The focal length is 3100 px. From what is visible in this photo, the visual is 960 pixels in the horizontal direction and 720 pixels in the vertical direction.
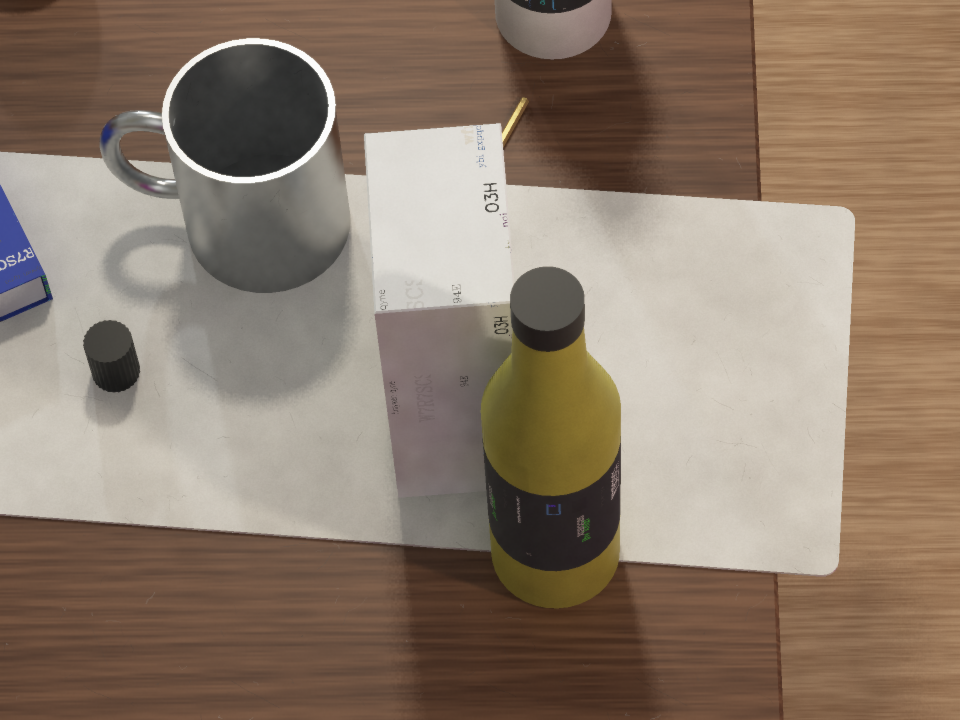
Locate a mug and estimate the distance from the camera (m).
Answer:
(248,135), 1.533 m

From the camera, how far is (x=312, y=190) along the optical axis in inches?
57.32

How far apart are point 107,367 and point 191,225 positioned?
82 mm

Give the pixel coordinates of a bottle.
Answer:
(552,450)

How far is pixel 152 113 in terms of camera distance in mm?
1464

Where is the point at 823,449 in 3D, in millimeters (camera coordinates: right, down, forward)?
(162, 42, 1463)

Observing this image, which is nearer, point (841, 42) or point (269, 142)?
point (269, 142)

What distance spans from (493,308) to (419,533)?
0.176 m

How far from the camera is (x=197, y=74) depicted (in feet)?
4.823

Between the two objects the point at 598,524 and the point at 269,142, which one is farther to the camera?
the point at 269,142

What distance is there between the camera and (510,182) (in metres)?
1.544

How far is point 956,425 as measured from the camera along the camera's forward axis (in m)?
2.211

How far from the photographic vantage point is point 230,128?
1.522 metres

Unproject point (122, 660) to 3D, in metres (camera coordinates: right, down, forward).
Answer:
(-0.164, 0.138, 1.424)

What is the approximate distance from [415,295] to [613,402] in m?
0.095

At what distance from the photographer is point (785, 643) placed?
2133 millimetres

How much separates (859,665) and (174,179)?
790mm

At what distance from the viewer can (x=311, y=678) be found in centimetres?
141.6

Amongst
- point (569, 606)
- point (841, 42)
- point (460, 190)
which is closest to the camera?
point (460, 190)
